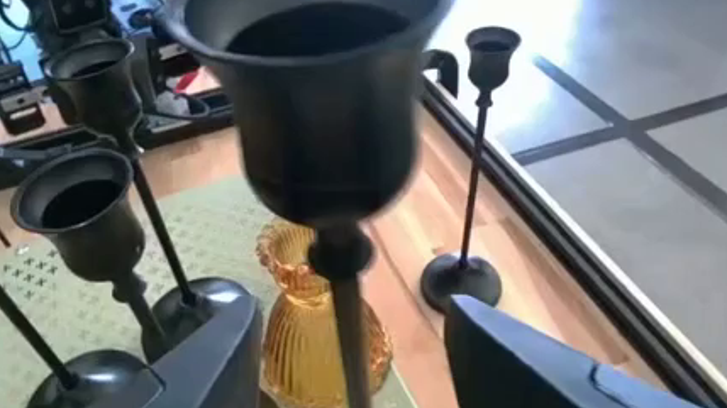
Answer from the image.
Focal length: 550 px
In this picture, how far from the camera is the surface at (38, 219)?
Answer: approximately 5.7 in
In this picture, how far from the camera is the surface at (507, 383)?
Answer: approximately 3.2 in
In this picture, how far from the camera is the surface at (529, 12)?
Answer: approximately 112.6 in
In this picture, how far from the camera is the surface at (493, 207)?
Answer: approximately 22.5 in
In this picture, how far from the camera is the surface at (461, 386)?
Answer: approximately 3.9 in
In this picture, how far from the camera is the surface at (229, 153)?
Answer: approximately 25.9 in
